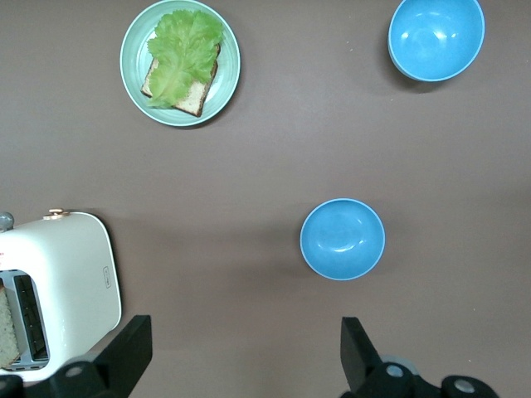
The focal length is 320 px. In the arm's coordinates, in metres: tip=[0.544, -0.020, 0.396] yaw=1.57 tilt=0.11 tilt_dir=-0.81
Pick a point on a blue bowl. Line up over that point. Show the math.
Blue bowl: at (342, 239)
Where the gripper would land: (280, 200)
Gap right in the picture ≈ 0.105 m
Gap up in the picture ≈ -0.067 m
Picture right, in the arm's axes = (cos(yaw), sin(yaw)) = (cos(1.57), sin(1.57)) = (0.001, 1.000)
Picture up, in the arm's axes = (-sin(yaw), cos(yaw)) = (-1.000, 0.001)
Move = gap right · picture right + gap up · picture up = 0.105 · (0.001, 1.000) + (-0.067) · (-1.000, 0.001) = (0.067, 0.105) m
Target = tip + move = (0.544, -0.020) + (0.067, 0.105) = (0.611, 0.085) m
Distance to move = √(0.067² + 0.105²) = 0.125 m
Lined up before moving (within 0.02 m)? 0.125 ≥ 0.02, so no
